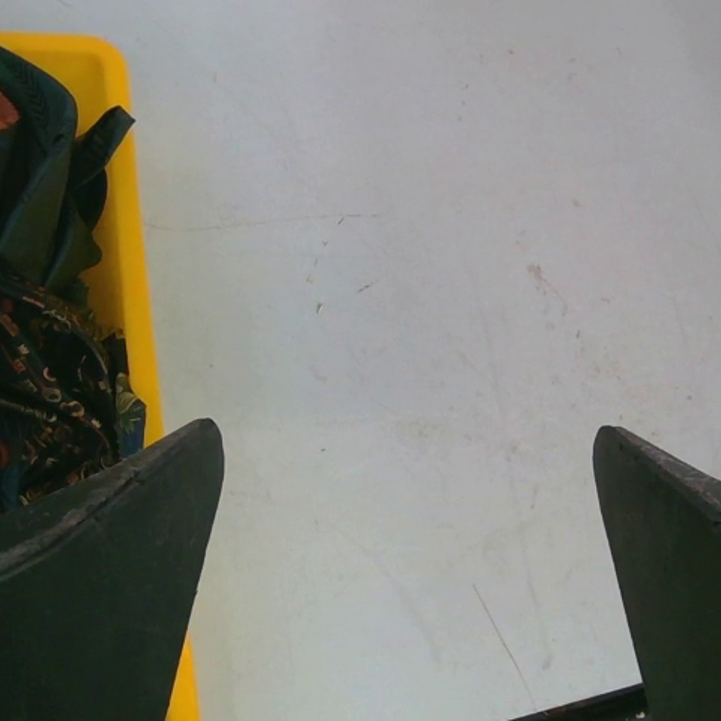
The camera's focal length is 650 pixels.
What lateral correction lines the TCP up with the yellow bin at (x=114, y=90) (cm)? left: 14.7 cm
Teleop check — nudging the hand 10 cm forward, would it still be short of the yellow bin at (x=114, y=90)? yep
